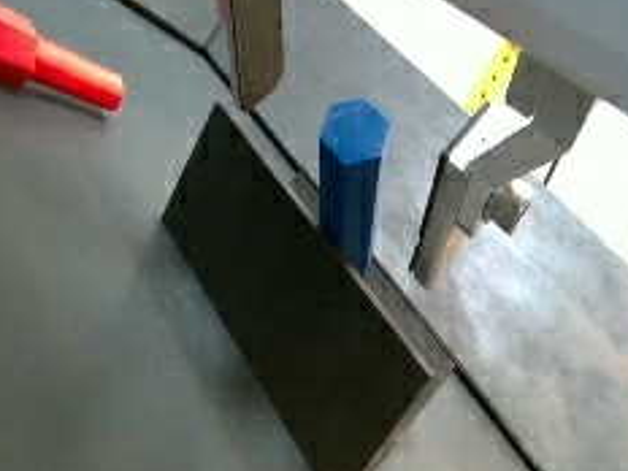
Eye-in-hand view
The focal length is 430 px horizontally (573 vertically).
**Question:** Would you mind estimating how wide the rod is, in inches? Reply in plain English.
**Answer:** Something like 0.7 inches.

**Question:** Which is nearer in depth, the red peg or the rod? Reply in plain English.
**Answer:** Pretty sure it's the rod.

